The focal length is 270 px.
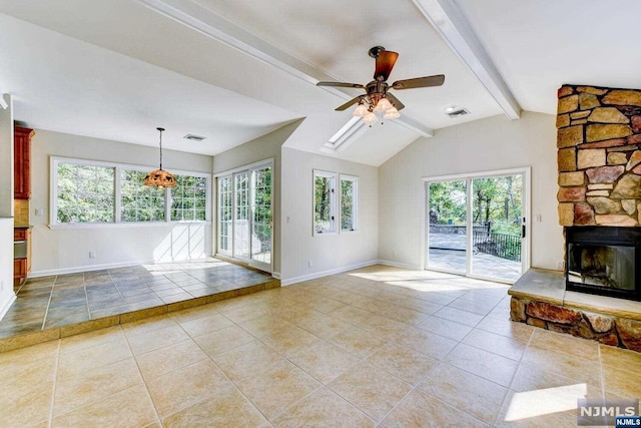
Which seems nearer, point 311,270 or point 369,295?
point 369,295

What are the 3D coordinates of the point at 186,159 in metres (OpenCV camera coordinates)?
(-3.27, -1.32, 6.70)

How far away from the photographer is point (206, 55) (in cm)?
278

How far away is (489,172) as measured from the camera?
5.10 m

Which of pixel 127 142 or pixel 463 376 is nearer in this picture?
pixel 463 376

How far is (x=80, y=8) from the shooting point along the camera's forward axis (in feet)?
6.95

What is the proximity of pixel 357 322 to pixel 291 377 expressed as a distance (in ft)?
4.20

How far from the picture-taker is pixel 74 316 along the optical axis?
3.15m

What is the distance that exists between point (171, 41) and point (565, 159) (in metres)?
4.73

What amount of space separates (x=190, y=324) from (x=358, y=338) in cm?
197

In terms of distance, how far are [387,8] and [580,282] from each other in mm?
3763

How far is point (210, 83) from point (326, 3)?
5.65 feet

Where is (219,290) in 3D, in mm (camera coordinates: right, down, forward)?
(-1563, 1182, 4262)

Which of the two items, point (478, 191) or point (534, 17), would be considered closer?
point (534, 17)

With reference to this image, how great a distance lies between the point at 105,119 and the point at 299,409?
5.13 meters

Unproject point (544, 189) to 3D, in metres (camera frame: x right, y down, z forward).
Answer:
(3.68, -0.40, 4.52)

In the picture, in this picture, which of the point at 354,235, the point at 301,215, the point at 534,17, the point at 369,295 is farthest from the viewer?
the point at 354,235

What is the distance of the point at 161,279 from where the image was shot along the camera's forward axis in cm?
482

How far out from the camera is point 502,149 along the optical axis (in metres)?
4.94

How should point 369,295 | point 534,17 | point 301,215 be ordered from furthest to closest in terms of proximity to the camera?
point 301,215 → point 369,295 → point 534,17

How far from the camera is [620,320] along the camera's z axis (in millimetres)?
2713

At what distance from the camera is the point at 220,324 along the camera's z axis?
326 centimetres

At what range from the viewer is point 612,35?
2.27 m
